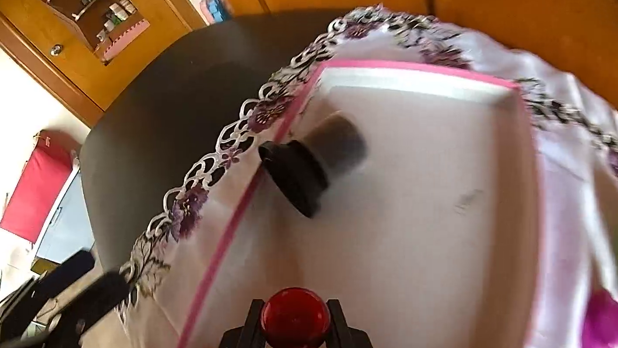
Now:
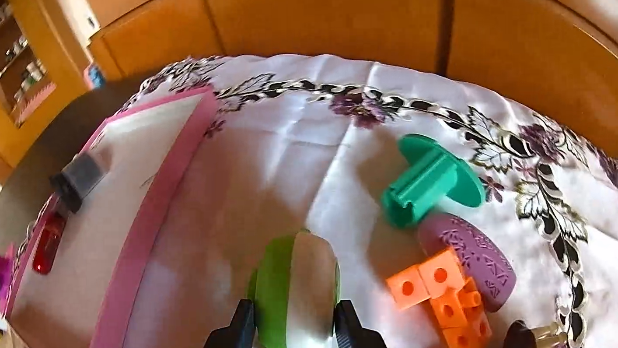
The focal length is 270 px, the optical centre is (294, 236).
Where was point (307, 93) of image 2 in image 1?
[587, 132]
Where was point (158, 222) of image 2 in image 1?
[522, 284]
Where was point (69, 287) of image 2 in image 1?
hidden
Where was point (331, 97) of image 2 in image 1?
[606, 149]
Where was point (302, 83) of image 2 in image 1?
[577, 114]
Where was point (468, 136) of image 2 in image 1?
out of view
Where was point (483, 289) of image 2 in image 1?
out of view
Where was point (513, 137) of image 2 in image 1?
out of view
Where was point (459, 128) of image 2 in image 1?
out of view
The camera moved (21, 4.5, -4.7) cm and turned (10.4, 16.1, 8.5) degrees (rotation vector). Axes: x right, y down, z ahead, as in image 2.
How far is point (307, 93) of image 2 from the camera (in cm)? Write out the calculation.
Match in image 1: (587, 132)
Lens distortion: too large to triangulate
Depth by eye ≈ 26.2 cm
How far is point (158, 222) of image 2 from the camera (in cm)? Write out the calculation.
Match in image 1: (522, 284)
Lens distortion: too large to triangulate
Depth by eye ≈ 19.1 cm
